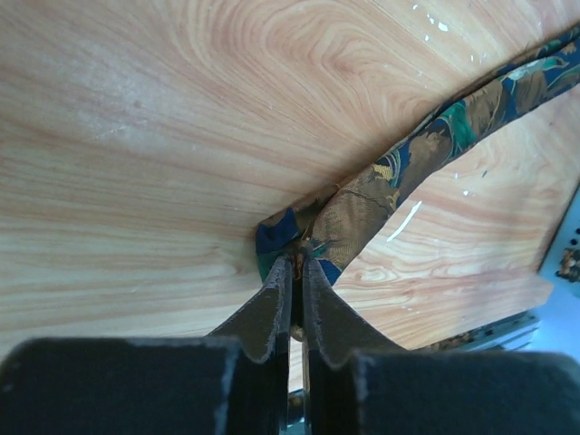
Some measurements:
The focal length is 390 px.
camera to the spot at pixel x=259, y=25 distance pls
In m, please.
~0.129 m
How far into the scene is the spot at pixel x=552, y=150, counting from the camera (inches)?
~14.5 in
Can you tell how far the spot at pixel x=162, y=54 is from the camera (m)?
~0.114 m
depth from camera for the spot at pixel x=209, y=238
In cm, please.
~14.9 cm
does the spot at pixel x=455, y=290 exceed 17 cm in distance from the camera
yes
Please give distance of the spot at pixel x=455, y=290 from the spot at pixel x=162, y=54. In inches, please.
~12.2 in
